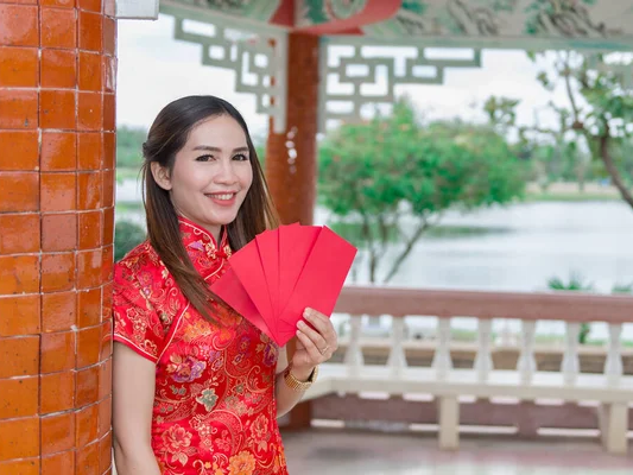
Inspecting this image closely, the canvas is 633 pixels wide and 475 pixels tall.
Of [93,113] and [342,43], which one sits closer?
[93,113]

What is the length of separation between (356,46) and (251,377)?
10.0ft

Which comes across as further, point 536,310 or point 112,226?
point 536,310

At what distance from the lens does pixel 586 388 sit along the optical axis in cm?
442

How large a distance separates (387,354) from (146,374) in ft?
21.7

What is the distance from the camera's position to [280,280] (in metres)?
1.53

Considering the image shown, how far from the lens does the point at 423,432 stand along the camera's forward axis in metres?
4.70

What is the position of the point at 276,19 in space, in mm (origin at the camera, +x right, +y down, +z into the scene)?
(-174, -942, 4296)

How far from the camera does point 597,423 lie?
4.74 meters

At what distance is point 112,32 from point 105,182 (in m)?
0.22

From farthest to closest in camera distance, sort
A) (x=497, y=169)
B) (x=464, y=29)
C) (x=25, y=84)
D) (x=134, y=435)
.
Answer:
1. (x=497, y=169)
2. (x=464, y=29)
3. (x=134, y=435)
4. (x=25, y=84)

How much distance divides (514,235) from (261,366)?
1147cm

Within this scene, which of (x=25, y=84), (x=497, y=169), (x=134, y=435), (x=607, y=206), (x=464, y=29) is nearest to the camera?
(x=25, y=84)

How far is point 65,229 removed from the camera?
1.36 metres

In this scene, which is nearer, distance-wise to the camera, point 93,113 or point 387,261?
point 93,113

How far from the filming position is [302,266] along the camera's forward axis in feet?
5.07

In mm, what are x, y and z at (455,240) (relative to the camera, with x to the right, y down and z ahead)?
(1758, 38, 12538)

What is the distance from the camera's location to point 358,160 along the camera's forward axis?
1072 cm

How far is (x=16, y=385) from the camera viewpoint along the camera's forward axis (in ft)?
4.39

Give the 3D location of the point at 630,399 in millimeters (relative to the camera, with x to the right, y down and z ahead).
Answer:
(1393, 721, 4394)

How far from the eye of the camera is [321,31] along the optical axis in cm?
440

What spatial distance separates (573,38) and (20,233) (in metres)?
3.47

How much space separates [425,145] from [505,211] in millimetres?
3017
